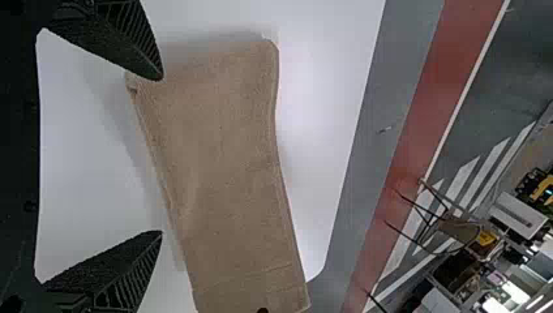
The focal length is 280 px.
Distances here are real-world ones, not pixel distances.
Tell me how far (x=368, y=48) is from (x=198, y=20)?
28.4 centimetres

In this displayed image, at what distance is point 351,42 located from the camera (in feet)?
1.411

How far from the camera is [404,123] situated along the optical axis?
7.861ft

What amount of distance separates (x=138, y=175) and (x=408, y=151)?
282.0 cm

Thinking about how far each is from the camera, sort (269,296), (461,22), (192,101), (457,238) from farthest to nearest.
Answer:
(457,238) > (461,22) > (269,296) > (192,101)

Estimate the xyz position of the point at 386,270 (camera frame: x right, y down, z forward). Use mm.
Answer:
(1917, 2009, 4892)

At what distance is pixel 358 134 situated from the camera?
206.6 centimetres

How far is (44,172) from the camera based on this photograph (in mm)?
292

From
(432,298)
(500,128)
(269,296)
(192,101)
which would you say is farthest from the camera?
(432,298)

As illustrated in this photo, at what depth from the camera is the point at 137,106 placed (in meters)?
0.301

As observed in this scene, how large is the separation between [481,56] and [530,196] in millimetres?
6901

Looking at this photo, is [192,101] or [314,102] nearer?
[192,101]

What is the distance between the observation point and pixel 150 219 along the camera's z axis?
1.312 ft

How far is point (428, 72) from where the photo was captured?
7.101 feet

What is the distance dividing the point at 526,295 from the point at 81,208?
38.069ft

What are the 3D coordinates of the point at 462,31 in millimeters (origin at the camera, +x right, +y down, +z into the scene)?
(1416, -942, 2132)

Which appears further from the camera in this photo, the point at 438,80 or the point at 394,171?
the point at 394,171

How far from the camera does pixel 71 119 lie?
0.280 metres

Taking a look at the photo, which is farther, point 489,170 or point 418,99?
point 489,170

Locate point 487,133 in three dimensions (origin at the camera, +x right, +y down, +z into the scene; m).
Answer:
(2.936, -0.303, 3.901)

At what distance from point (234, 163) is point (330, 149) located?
0.224 m

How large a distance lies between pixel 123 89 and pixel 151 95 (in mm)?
28

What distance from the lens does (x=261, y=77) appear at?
0.354 meters
